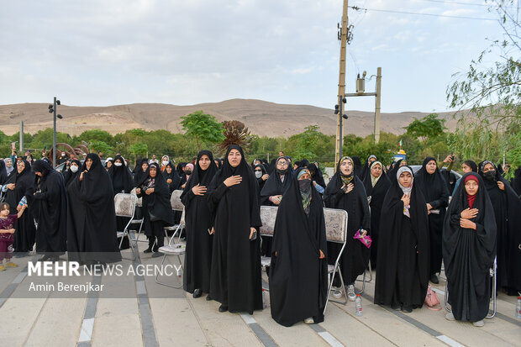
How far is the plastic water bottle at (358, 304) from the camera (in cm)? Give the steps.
Edges: (358, 293), (359, 316)
True size ≈ 25.9 cm
Size in pixels = sqrt((359 - 358)^2 + (316 - 293)^2) = 23 px
Focal length ≈ 400 px
Depth = focal length * true size / size in pixels = 400 * 25.9 / 23 = 450.4 cm
